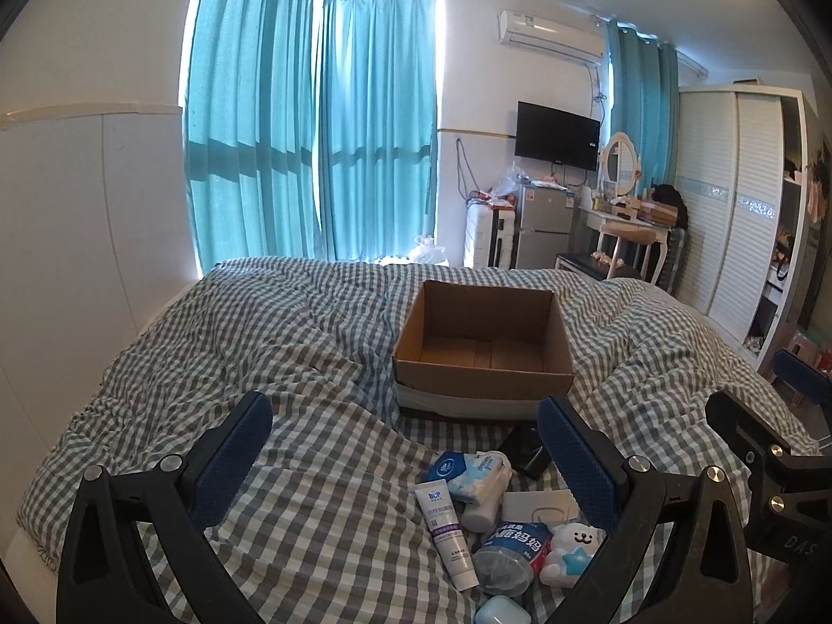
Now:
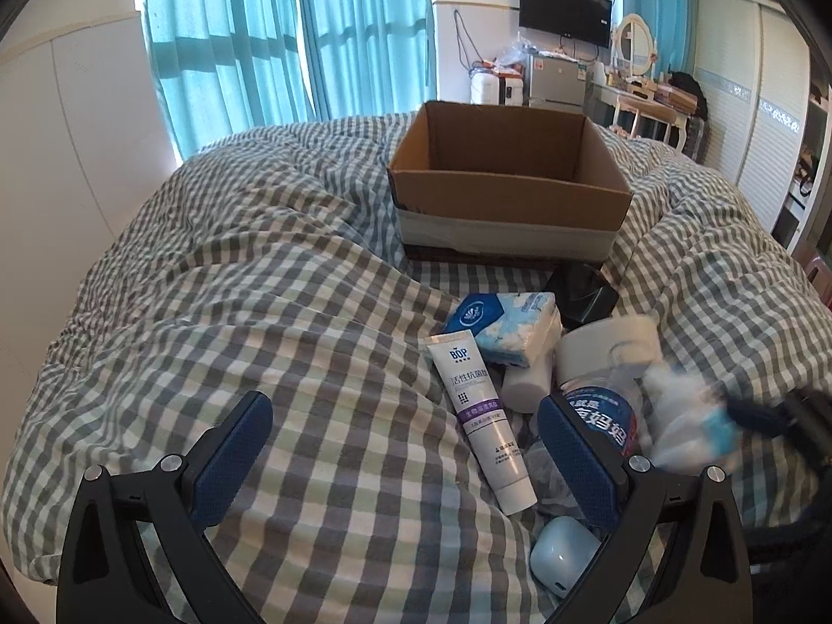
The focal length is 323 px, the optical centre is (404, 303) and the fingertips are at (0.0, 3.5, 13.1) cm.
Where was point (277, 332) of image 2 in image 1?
[321, 478]
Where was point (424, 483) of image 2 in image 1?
[409, 568]
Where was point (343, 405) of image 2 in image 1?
[363, 523]
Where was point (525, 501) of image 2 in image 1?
[471, 583]
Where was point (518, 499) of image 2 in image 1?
[466, 581]
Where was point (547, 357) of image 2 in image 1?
[493, 498]
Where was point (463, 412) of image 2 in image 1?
[433, 531]
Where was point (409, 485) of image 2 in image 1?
[400, 568]
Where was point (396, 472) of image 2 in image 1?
[393, 560]
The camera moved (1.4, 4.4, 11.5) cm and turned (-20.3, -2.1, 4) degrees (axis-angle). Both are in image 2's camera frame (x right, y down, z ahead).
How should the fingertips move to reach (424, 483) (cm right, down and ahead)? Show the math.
Same point in image 1: (409, 568)
Lens distortion: too large to triangulate
Depth by eye ≈ 12.7 cm
Right of the camera ≈ 0.9 cm
Down from the camera ≈ 8.0 cm
Offset = (right, down, depth) - fingertips = (0.9, 8.0, 12.7) - (0.0, 3.5, 13.1) = (0.9, 4.5, -0.4) cm
Would closing now pinch that exact spot? no
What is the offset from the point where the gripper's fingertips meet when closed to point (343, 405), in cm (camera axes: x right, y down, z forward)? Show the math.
Same point in image 1: (363, 523)
Lens distortion: too large to triangulate
Depth by eye ≈ 14.2 cm
Right of the camera ≈ -2.8 cm
Down from the camera ≈ 4.7 cm
Offset = (right, down, depth) - fingertips = (-2.8, 4.7, 14.2) - (0.0, 3.5, 13.1) = (-2.8, 1.2, 1.1) cm
Would closing now pinch that exact spot? maybe
